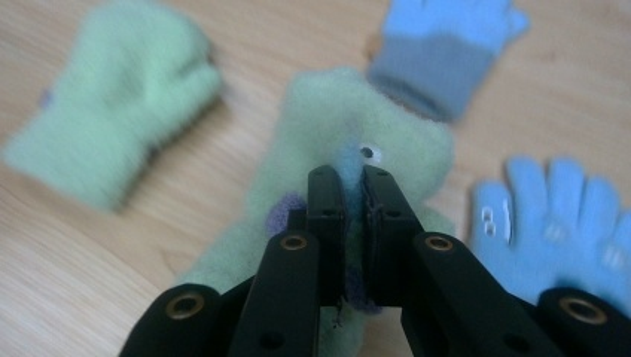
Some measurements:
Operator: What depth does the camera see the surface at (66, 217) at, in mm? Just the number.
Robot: 150
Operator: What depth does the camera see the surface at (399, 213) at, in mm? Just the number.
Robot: 74
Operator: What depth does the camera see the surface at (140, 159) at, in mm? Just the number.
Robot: 152
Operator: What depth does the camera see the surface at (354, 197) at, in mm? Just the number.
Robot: 93
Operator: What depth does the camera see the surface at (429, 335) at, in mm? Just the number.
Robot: 63
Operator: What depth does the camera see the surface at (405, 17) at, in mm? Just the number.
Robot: 206
